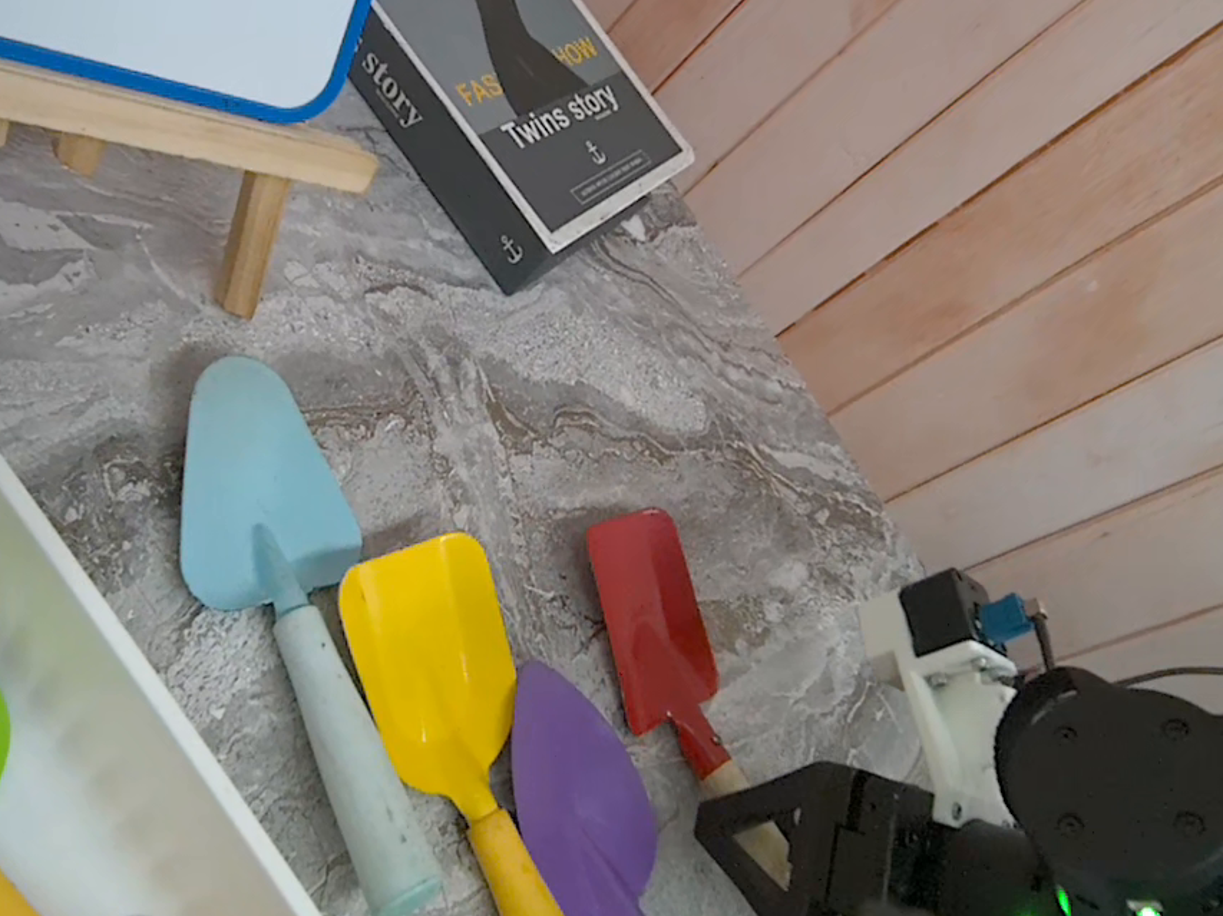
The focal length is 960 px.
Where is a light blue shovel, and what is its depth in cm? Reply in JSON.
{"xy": [268, 529], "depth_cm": 36.6}
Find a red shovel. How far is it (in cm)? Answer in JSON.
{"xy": [661, 644], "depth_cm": 45.0}
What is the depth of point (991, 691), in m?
0.386
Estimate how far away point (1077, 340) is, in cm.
59.4
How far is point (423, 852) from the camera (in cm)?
31.4
